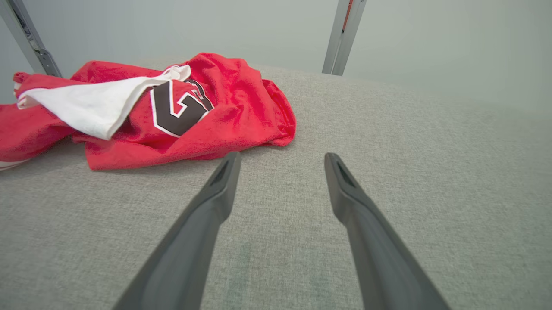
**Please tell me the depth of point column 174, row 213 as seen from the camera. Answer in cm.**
Approximately 16.3 centimetres

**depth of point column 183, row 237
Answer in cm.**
Approximately 6.5 centimetres

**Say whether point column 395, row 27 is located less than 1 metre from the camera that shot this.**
Yes

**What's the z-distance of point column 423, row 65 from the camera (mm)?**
Approximately 695 millimetres

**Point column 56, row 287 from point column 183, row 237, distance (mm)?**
Approximately 140 millimetres

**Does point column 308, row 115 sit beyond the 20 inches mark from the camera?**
No

